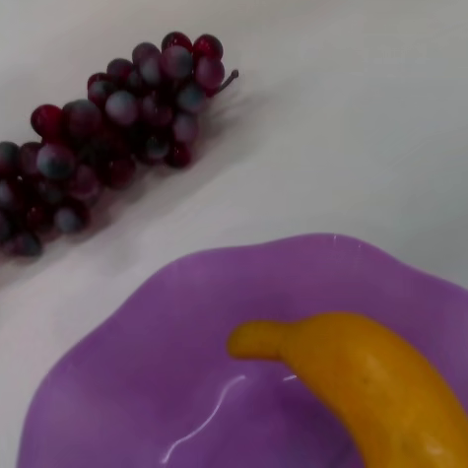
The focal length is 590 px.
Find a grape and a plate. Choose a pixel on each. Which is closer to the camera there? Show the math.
Grape: at (56, 160), depth ≈ 29.5 cm
Plate: at (148, 393), depth ≈ 26.7 cm
Compare the depths: 26.7 < 29.5
Closer to the camera: plate
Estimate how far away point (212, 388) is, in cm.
28.2
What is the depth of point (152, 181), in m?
0.355
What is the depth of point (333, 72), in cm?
39.9
